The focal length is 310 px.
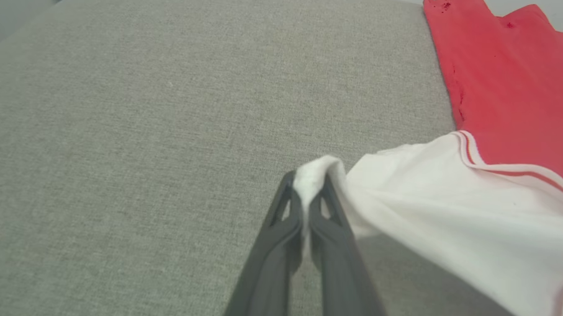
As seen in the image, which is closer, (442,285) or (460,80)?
(442,285)

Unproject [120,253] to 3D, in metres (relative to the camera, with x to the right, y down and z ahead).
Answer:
(-0.085, 0.051, 0.169)

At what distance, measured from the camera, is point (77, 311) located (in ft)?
0.508

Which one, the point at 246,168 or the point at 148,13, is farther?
the point at 148,13

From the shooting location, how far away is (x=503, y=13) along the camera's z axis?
499 millimetres

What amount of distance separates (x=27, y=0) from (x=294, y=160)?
26.90 inches

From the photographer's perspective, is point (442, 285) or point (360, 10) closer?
point (442, 285)

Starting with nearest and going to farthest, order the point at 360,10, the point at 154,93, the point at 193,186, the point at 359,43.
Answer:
the point at 193,186
the point at 154,93
the point at 359,43
the point at 360,10

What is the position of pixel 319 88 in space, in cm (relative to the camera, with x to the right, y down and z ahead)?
(3.0, -5.6, 24.1)

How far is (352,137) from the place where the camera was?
208 millimetres

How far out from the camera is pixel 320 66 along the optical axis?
0.259 m

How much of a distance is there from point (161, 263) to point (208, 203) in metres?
0.039

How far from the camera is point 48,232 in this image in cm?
17.7

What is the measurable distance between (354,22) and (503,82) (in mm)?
161

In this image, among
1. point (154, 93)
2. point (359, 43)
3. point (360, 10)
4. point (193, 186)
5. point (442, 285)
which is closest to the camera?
point (442, 285)

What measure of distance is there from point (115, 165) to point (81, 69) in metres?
0.112

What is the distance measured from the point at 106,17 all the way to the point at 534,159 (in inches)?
15.71

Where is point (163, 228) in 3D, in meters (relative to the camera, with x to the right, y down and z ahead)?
(-0.065, 0.039, 0.176)

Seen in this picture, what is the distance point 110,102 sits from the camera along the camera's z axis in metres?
0.234

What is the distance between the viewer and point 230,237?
17.2 cm

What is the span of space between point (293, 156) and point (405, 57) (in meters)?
0.160

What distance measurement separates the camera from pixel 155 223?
177mm

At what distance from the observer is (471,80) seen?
0.818 ft
